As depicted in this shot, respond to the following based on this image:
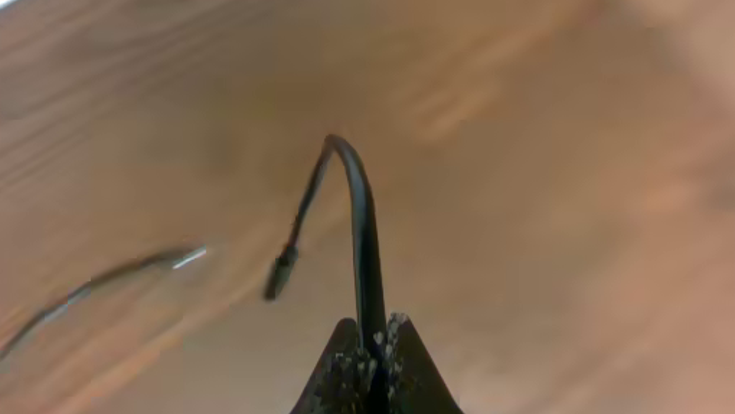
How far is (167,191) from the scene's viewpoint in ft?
1.291

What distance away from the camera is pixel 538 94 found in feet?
1.456

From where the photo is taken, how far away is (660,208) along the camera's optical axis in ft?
1.400

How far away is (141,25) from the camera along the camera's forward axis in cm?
42.7

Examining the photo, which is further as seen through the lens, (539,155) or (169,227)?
(539,155)

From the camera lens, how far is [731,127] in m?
0.452

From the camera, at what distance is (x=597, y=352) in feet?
1.286

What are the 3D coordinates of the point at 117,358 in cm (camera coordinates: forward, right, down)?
(36.1, -19.3, 11.7)

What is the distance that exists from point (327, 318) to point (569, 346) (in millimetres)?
202

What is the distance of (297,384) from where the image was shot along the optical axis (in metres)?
0.368

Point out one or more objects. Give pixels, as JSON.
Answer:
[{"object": "black cable", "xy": [363, 225]}]

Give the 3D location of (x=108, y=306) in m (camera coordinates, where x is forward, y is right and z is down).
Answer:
(0.369, -0.205, 0.079)

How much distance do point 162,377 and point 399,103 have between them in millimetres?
303

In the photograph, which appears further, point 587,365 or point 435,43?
point 435,43

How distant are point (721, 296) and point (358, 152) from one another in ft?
1.126

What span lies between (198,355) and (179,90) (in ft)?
0.752

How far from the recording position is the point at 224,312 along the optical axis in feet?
1.231

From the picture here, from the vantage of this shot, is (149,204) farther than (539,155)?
No
